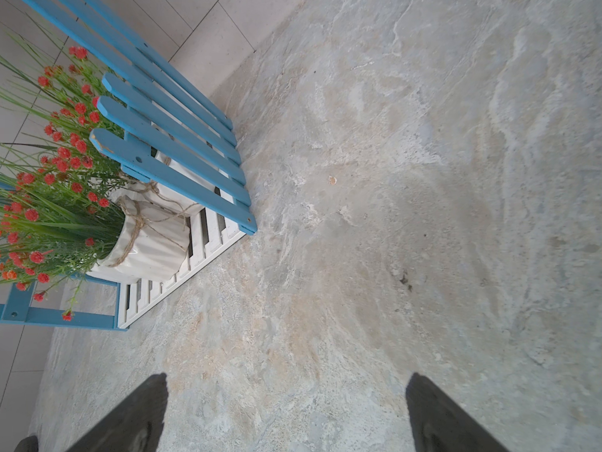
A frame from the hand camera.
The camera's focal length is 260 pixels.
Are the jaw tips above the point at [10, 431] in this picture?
yes
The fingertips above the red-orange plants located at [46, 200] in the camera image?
no
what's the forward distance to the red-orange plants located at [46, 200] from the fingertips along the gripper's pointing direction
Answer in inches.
around 6.3 inches
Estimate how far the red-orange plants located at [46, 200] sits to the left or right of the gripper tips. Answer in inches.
8.7 inches to the left
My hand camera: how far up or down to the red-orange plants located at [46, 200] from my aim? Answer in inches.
0.4 inches up
